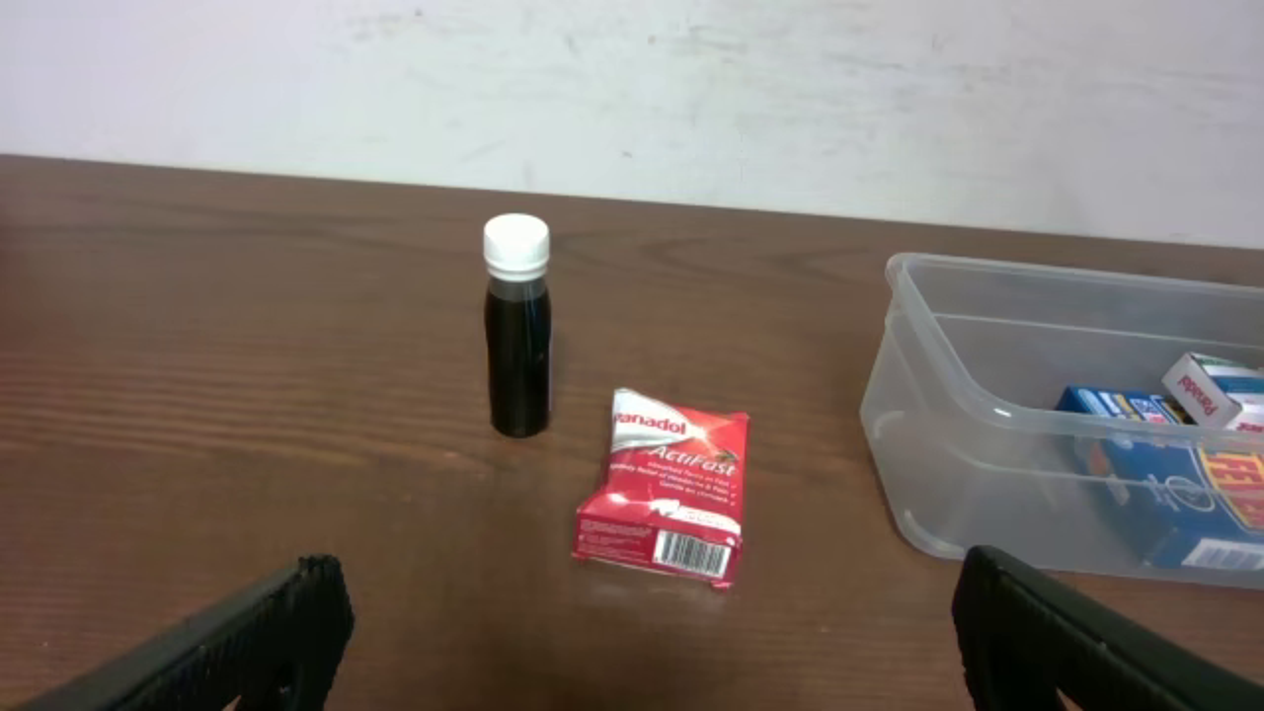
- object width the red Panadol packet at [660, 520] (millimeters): 59
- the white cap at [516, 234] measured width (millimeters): 28
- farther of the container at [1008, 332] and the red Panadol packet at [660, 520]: container
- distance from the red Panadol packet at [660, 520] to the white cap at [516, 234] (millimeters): 139
